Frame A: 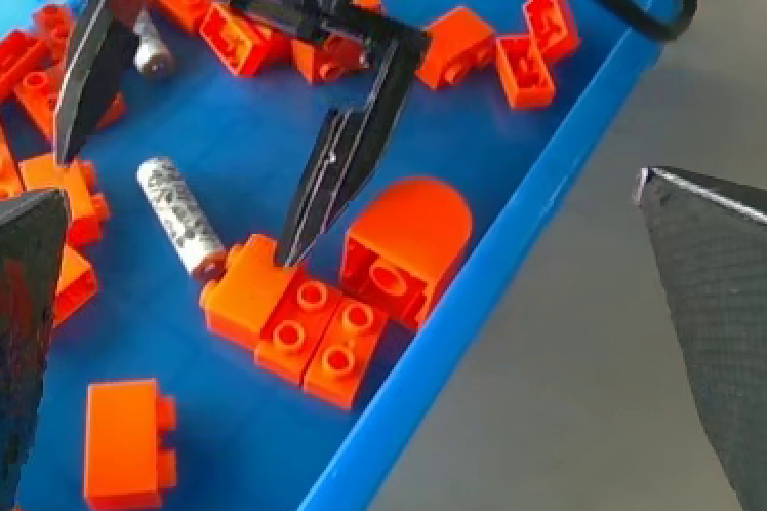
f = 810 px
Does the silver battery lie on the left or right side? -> left
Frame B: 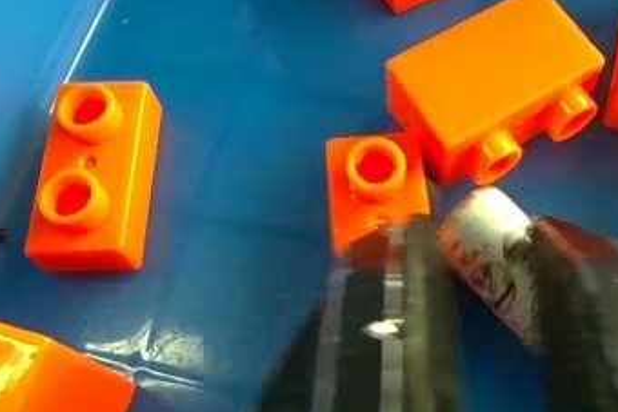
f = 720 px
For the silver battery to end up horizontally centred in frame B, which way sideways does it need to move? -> left
